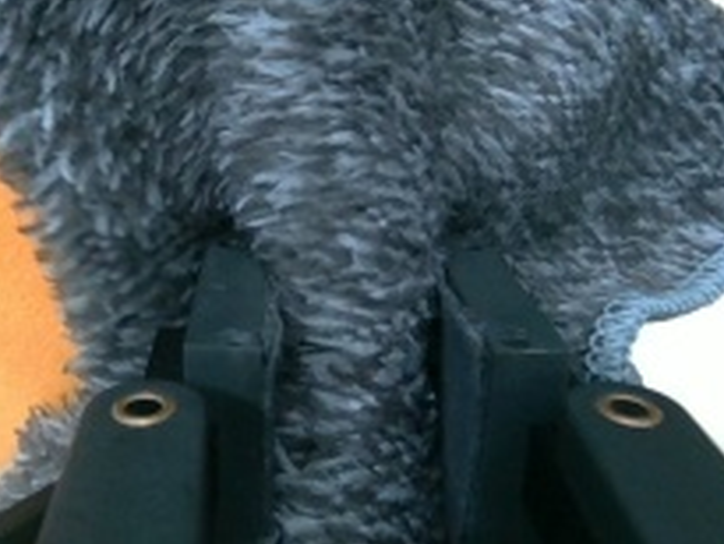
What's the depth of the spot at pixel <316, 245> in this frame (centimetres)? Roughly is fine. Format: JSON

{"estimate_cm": 8}

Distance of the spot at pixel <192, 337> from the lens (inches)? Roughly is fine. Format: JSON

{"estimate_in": 3}

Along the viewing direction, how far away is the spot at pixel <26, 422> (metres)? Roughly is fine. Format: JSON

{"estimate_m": 0.09}

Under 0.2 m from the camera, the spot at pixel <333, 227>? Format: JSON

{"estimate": true}

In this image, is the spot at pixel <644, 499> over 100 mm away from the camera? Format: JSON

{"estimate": false}

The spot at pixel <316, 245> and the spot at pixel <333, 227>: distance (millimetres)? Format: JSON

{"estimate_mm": 3}

